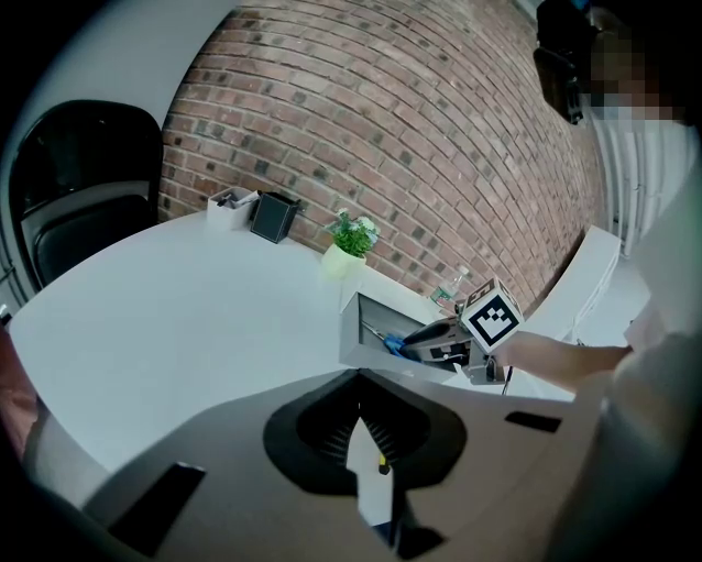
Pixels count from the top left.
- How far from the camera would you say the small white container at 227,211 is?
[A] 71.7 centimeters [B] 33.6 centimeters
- B
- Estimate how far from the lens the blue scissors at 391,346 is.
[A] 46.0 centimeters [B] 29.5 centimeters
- B
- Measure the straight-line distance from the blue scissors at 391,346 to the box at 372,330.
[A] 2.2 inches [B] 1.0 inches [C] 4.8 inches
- A
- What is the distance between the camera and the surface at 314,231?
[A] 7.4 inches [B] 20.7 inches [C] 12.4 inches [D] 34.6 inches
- B
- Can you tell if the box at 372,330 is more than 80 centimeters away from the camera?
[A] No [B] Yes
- A
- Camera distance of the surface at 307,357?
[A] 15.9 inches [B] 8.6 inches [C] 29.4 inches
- B
